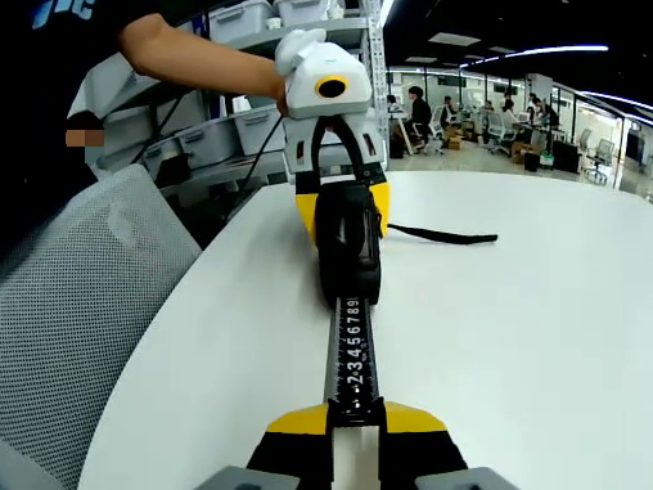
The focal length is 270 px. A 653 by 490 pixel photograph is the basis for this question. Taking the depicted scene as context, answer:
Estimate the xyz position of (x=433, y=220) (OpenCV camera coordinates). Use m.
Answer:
(0.136, -0.034, 0.329)

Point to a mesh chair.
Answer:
(40, 346)

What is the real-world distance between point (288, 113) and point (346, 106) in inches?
2.24

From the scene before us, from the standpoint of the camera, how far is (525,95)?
4.121 meters

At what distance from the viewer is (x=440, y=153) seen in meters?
4.031

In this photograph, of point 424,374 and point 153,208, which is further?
point 153,208

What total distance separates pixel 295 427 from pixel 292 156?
0.222m

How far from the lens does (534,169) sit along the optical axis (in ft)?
10.718

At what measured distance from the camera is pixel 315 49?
0.199m

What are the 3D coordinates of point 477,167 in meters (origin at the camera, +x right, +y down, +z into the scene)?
(2.039, -1.132, 3.247)

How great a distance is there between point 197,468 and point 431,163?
3.927m

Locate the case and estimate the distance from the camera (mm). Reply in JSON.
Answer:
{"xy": [348, 246], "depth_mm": 184}

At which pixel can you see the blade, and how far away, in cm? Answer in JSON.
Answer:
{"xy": [352, 346], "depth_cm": 14.7}

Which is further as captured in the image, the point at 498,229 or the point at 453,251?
the point at 498,229

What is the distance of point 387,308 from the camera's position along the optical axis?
0.670 ft

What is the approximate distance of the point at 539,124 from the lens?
342.3 centimetres

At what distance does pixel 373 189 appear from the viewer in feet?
0.800

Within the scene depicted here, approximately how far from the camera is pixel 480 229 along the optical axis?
0.973 ft

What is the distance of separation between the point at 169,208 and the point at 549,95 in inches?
256.54

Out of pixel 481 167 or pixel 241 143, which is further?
pixel 481 167
